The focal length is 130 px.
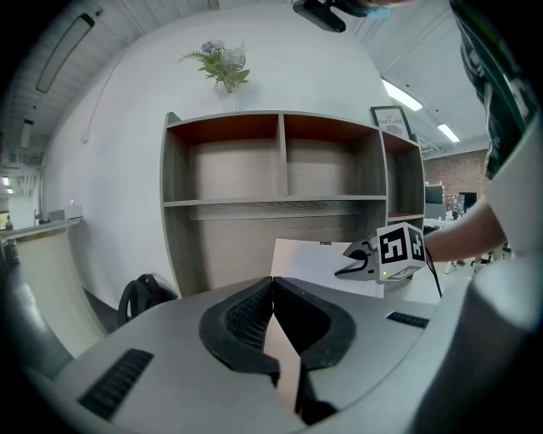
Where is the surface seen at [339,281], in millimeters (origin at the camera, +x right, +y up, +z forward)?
(184, -184, 306)

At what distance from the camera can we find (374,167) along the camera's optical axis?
13.39 inches

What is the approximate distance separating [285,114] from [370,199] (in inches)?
12.64

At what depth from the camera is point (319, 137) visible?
392mm

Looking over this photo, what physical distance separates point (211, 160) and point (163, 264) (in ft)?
1.522

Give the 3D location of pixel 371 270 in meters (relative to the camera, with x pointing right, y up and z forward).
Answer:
(0.202, -0.115, 0.213)

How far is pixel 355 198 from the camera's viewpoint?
0.301 meters

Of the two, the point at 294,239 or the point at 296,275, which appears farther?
the point at 294,239

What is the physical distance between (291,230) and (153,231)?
0.537 meters

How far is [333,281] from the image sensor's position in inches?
12.23

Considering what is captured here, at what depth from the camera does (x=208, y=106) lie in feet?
1.214

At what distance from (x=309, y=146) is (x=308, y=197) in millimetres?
240

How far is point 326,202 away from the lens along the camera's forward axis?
417 mm

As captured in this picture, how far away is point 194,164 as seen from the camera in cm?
39.0

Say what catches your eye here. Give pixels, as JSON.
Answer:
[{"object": "dark bag", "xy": [139, 296]}, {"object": "plant", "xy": [223, 63]}]

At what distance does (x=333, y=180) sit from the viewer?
0.429 meters
